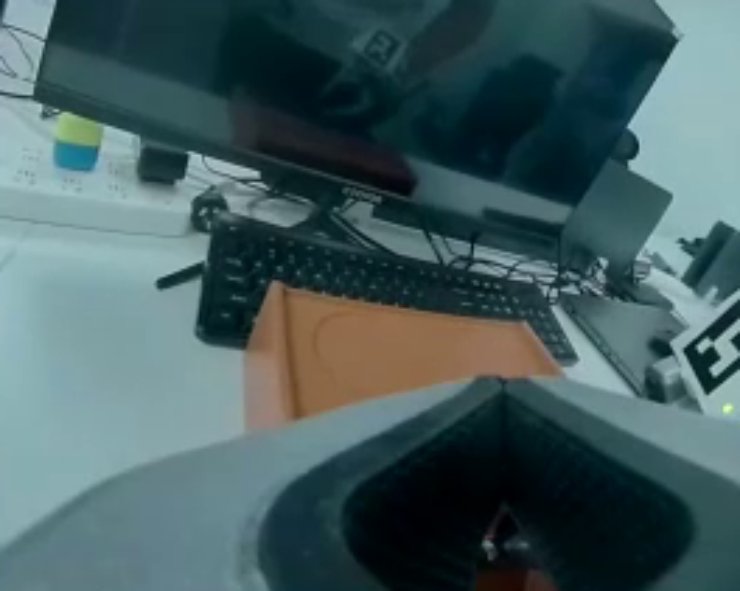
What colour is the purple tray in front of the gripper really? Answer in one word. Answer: Orange
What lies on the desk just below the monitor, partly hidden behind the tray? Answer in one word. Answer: Keyboard
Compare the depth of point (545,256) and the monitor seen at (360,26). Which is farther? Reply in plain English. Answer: That would be point (545,256).
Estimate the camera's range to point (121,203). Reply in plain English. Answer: 40.2 cm.
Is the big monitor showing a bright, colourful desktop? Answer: No, its screen is dark and only shows reflections.
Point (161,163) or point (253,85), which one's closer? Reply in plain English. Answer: Point (253,85) sits closer.
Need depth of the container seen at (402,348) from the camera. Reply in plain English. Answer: Looks like 34.0 cm.
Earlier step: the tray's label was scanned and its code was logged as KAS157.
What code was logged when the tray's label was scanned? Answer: The code logged for the tray was KAS157.
